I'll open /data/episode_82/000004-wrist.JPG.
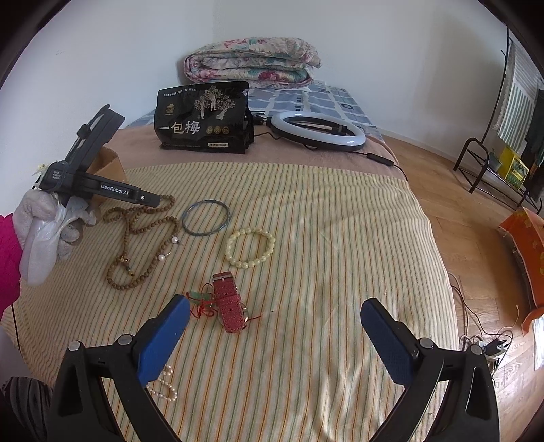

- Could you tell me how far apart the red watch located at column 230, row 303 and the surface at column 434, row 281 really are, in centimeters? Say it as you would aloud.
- twenty-eight centimetres
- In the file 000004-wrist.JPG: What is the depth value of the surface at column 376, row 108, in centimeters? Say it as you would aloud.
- one hundred twenty-seven centimetres
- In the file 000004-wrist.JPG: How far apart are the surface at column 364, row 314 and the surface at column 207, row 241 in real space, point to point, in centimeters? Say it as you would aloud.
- twenty-one centimetres
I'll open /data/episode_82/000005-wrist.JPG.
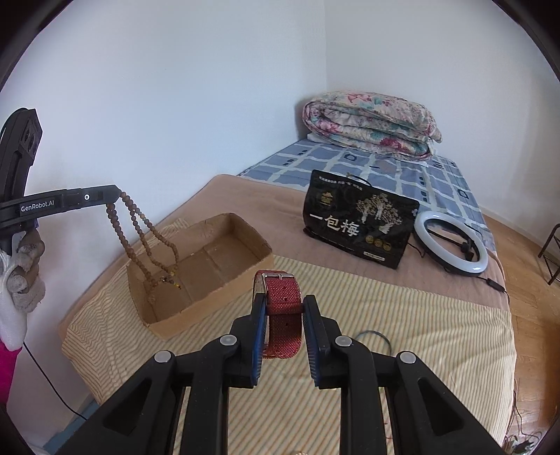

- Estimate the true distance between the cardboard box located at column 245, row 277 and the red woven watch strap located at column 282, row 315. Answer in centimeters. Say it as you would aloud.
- twenty-four centimetres
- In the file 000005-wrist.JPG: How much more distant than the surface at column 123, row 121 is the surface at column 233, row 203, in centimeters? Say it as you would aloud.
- twenty-six centimetres
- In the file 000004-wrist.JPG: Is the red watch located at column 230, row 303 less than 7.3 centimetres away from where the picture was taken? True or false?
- false
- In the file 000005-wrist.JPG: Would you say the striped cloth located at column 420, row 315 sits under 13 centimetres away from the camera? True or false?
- false
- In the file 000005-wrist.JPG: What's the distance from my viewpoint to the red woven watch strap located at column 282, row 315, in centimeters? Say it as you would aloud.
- eleven centimetres
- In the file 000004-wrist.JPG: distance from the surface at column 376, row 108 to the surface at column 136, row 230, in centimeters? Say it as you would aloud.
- one hundred seventy-four centimetres
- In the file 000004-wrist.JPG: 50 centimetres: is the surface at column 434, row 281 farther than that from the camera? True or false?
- false
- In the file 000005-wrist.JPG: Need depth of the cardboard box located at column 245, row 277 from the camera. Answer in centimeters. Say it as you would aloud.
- thirty-five centimetres
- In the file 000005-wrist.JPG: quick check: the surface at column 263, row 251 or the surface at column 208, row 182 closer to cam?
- the surface at column 263, row 251
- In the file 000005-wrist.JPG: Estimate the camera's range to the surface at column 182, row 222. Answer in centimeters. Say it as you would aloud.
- fifty-four centimetres
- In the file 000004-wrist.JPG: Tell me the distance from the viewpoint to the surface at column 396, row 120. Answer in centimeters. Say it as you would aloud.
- one hundred thirty centimetres
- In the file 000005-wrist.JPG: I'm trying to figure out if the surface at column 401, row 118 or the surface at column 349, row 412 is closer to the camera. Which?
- the surface at column 349, row 412
